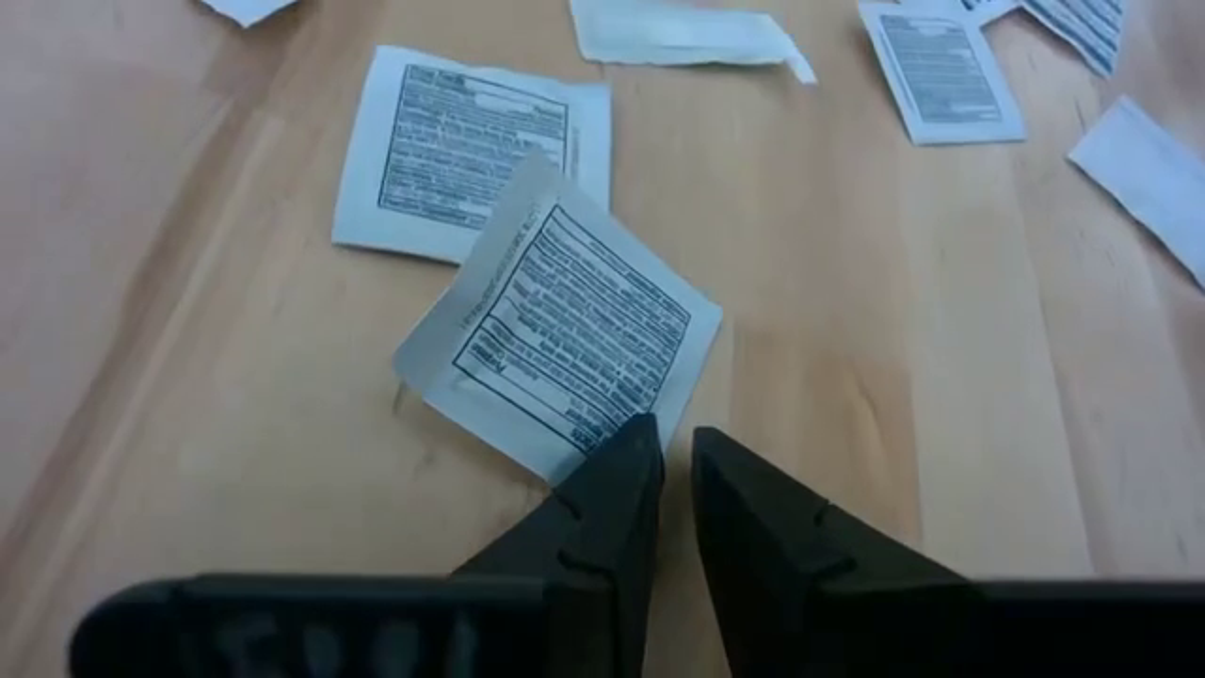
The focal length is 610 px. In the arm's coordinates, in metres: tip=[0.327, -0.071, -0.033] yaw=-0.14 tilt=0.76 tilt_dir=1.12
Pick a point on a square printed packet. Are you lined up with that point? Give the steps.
Square printed packet: pixel (562, 315)
Going straight down, the gripper lands at: (664, 450)
Error right in the image ≈ -0.020 m
Error up in the image ≈ 0.020 m
Image right, in the arm's axes = (cos(yaw), sin(yaw)) = (cos(-0.14), sin(-0.14)) = (0.990, -0.140)
Image up, in the arm's axes = (-sin(yaw), cos(yaw)) = (0.140, 0.990)
Move = error right × image right + error up × image up = -0.020 × (0.990, -0.140) + 0.020 × (0.140, 0.990) = (-0.017, 0.023) m
Target = tip + move = (0.327, -0.071) + (-0.017, 0.023) = (0.310, -0.048) m
Length of the move = √((-0.017)² + 0.023²) = 0.029 m
Lined up (within 0.02 m)? 0.029 ≥ 0.02, so no
